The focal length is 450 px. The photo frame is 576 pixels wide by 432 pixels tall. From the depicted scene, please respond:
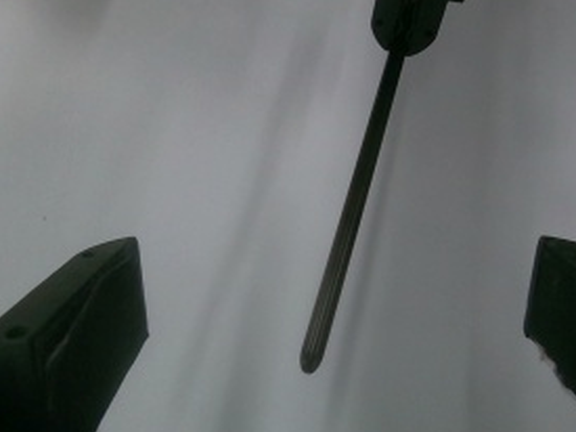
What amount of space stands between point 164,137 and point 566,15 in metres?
0.21

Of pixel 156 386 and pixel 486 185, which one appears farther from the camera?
pixel 486 185

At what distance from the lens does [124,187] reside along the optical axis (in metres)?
0.19

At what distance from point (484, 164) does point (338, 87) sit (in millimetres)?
76

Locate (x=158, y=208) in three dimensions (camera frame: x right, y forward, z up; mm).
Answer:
(-54, 189, 3)

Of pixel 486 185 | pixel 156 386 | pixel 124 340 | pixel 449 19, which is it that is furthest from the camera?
pixel 449 19

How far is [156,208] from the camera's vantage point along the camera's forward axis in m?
0.19

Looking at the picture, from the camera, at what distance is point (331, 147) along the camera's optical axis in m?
0.20

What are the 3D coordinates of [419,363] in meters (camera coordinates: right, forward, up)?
(0.051, 0.174, -0.057)

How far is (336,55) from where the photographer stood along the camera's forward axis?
0.721 ft

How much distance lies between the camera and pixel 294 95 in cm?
21.1

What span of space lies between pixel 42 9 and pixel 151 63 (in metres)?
0.06

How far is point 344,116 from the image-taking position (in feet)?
0.69

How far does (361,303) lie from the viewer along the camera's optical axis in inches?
7.12

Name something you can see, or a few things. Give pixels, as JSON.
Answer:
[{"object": "thin dark rod", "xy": [355, 202]}]

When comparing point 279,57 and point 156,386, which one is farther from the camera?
point 279,57

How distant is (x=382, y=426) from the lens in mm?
166

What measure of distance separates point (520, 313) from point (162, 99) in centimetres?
17.9
